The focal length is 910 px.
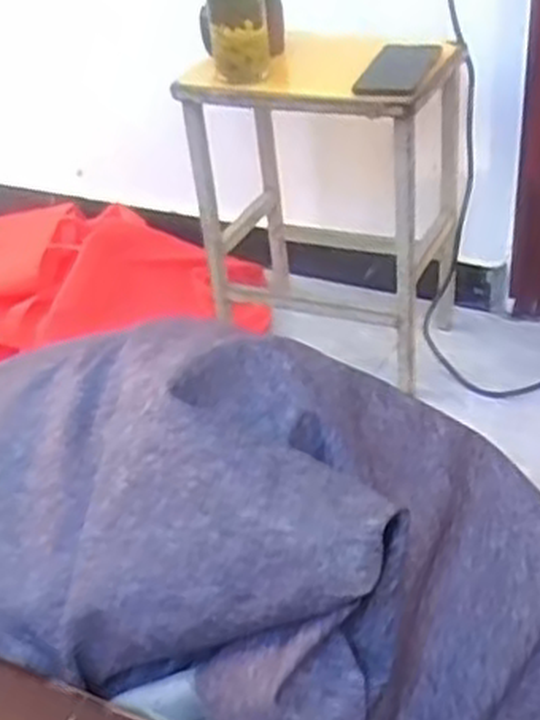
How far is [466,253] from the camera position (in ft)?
4.671

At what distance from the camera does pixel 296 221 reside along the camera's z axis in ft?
4.763

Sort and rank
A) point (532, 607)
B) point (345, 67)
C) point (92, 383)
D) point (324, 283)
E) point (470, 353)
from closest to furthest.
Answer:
point (532, 607) < point (92, 383) < point (345, 67) < point (470, 353) < point (324, 283)

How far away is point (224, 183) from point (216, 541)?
1.136 meters

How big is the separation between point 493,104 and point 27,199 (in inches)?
37.46

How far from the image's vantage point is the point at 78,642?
442 mm

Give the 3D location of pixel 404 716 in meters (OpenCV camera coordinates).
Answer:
(0.069, 0.184, 0.453)

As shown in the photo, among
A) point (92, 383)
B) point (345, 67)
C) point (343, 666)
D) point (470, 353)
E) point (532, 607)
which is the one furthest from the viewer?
point (470, 353)

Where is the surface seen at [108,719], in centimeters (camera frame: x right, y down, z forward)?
(-7.9, 17.4, 43.2)

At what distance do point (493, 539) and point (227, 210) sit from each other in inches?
44.05

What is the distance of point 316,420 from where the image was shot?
0.451 meters

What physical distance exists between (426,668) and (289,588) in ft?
0.426

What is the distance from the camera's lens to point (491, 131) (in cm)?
125.5

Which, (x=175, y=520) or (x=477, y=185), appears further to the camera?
(x=477, y=185)

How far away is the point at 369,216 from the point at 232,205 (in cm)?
24.3

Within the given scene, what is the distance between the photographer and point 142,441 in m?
0.430

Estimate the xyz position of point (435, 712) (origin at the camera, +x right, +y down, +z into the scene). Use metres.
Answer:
(0.086, 0.183, 0.453)

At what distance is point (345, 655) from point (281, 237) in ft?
3.737

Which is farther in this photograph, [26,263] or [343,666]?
[26,263]

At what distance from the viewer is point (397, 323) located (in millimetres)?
1243

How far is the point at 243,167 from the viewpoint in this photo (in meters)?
1.421

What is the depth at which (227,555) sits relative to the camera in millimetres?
395

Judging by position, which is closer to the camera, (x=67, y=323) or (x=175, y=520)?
(x=175, y=520)
